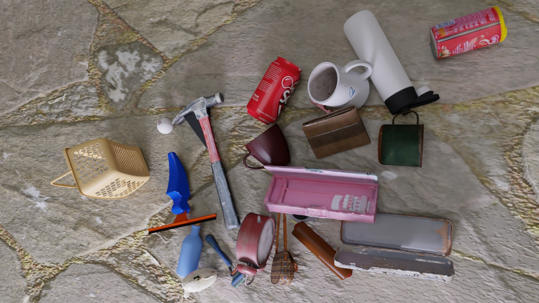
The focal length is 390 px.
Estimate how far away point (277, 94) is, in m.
0.832
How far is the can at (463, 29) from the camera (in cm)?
74.8
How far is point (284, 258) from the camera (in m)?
0.823
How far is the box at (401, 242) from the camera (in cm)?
75.3
